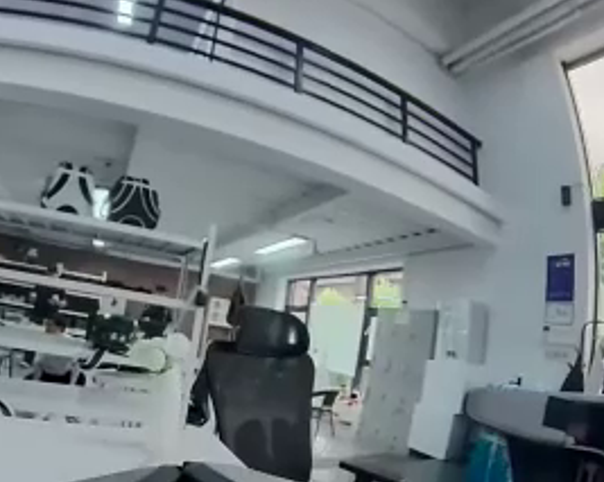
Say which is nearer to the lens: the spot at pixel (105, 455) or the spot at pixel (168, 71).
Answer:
The spot at pixel (105, 455)
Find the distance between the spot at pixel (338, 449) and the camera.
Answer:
3.73 m
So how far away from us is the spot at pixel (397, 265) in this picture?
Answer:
5.12 m
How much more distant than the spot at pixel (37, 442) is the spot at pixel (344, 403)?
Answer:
4.52 m
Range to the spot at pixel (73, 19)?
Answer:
2.03 m
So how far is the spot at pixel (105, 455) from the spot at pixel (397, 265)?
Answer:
4.91 m
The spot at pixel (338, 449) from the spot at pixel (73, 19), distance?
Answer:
5.00 m
